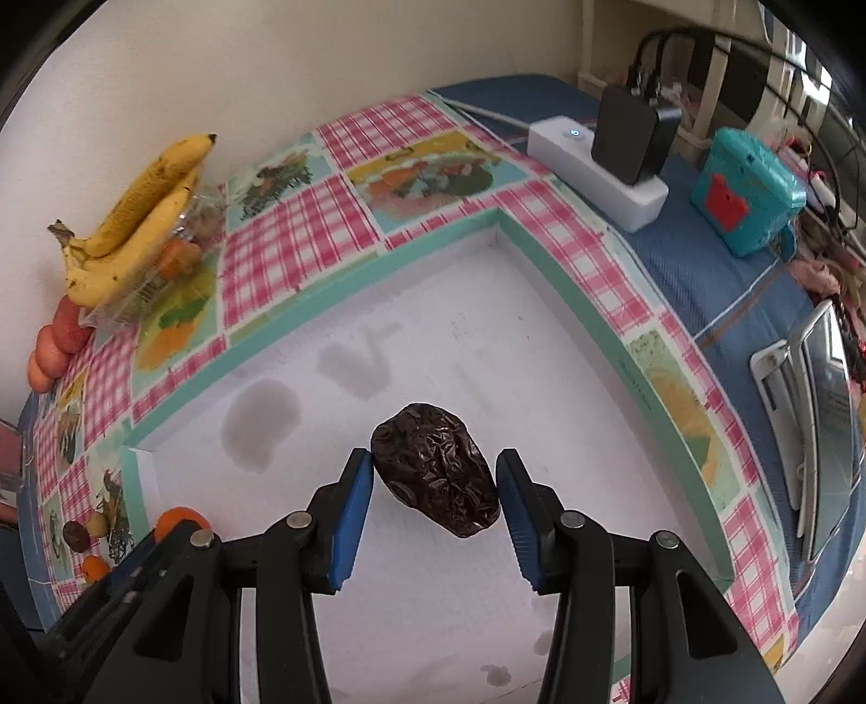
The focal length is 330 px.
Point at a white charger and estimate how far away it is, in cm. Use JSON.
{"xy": [561, 143], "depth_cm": 19.3}
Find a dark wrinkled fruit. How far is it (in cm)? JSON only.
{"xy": [428, 460], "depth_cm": 10.5}
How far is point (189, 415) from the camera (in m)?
0.173
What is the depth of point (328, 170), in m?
0.259
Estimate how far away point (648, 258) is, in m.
0.174
